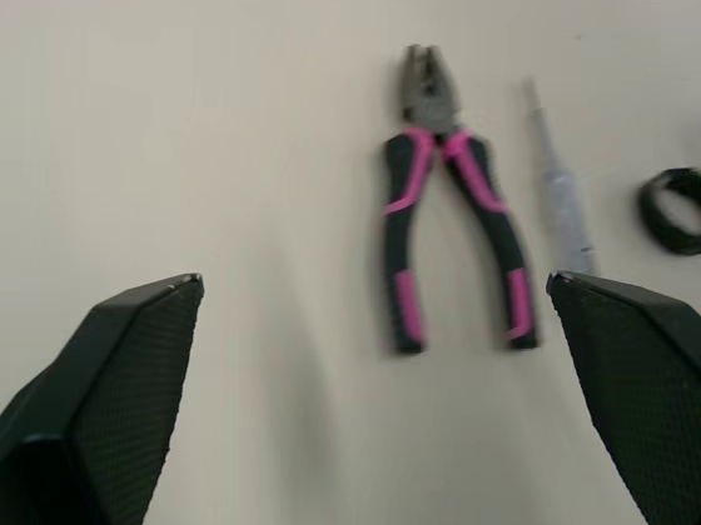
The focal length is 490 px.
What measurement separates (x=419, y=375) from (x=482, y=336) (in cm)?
3.4

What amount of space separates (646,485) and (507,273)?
138mm

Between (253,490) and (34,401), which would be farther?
(253,490)

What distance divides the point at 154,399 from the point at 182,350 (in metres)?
0.01

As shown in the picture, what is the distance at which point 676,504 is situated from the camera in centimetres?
6.8

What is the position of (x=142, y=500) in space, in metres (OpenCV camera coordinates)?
(-0.031, 0.035, 0.072)

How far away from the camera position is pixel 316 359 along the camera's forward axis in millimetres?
204

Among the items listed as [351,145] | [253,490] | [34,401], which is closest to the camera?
[34,401]

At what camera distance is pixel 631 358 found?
0.08 metres

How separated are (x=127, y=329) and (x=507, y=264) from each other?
170mm

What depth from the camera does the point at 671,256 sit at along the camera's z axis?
0.24 m

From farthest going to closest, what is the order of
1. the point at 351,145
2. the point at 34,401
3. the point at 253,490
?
the point at 351,145 → the point at 253,490 → the point at 34,401

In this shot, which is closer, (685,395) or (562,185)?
(685,395)

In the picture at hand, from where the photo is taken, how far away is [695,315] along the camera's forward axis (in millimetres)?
71

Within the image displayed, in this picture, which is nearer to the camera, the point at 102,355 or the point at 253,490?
the point at 102,355

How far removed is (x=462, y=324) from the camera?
0.716 ft

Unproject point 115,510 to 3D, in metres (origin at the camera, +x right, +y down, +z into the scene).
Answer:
(-0.031, 0.032, 0.064)

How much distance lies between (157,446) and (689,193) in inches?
10.68

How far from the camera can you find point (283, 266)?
0.709ft

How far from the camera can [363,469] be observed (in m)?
0.19

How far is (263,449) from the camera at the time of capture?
187 millimetres

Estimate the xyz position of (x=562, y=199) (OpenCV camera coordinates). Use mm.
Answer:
(106, -32, 247)

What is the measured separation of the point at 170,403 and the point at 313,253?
13.9 centimetres
